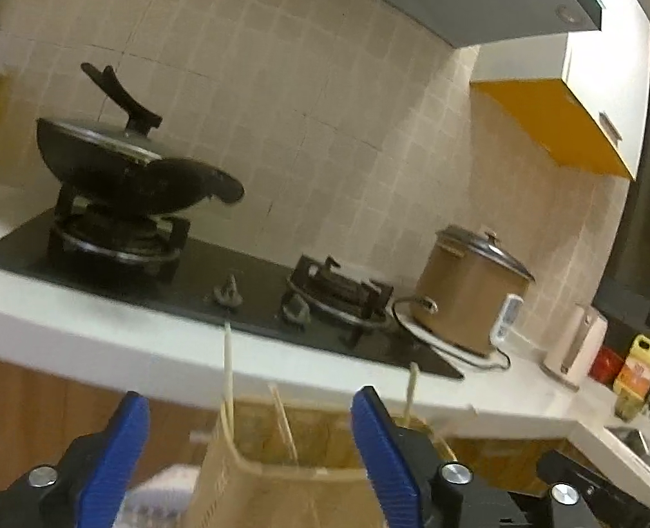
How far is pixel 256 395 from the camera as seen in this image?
37.2 centimetres

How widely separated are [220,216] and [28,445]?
2.212 feet

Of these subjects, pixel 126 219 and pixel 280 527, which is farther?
pixel 126 219

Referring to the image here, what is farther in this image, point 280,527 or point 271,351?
point 271,351

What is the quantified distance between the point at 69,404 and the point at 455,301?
2.511ft

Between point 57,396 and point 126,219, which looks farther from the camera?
point 126,219

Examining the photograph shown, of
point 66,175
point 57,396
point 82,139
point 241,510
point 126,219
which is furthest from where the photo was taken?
point 126,219

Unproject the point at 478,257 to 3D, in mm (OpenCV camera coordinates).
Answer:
(338, -18, 827)

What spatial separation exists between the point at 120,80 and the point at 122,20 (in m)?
0.152

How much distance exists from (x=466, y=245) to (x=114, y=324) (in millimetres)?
733

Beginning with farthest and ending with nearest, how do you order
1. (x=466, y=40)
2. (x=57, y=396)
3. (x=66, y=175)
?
1. (x=466, y=40)
2. (x=66, y=175)
3. (x=57, y=396)

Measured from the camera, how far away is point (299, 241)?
1000 mm

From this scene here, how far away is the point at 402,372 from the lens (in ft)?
1.793

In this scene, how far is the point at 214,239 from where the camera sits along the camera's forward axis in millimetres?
914

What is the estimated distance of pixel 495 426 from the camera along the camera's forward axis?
1.848 feet

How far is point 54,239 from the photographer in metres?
0.456

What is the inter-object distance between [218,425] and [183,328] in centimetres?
18.5

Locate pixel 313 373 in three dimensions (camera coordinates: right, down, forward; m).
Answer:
(-0.011, 0.120, 0.424)

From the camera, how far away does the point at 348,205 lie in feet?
3.356

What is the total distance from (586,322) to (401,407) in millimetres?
879

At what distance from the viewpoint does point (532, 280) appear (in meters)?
0.855

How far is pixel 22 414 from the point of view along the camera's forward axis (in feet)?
0.988

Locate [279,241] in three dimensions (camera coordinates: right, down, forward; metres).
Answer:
(-0.111, -0.057, 0.979)
